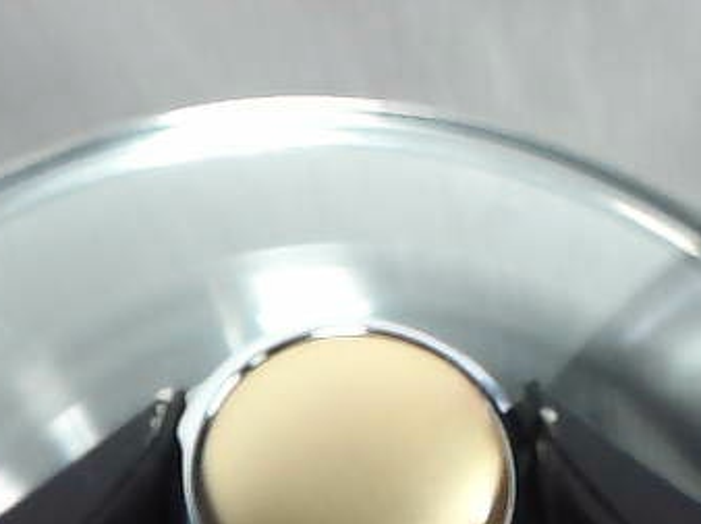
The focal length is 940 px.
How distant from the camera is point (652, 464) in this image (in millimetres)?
191

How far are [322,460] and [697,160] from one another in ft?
1.46

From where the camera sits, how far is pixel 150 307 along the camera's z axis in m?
0.21

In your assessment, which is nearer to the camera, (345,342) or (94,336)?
(345,342)

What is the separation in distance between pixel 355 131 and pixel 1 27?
1.322 feet

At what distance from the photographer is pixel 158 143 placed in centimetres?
21.5

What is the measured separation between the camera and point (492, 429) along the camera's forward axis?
105mm

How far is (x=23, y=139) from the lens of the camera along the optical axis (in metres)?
0.50

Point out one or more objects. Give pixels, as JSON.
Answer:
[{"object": "glass lid", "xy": [48, 332]}]

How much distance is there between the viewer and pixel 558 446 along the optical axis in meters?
0.11

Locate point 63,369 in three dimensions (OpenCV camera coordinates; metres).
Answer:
(-0.061, 0.023, 0.203)

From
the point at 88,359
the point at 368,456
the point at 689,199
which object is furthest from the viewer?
the point at 689,199

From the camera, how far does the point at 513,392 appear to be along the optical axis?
208 millimetres

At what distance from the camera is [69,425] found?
7.84 inches

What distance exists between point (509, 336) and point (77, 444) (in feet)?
0.32

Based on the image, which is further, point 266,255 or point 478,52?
point 478,52

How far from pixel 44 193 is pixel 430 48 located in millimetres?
381

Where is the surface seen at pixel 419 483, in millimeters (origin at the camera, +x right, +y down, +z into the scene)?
(7, 23, 99)
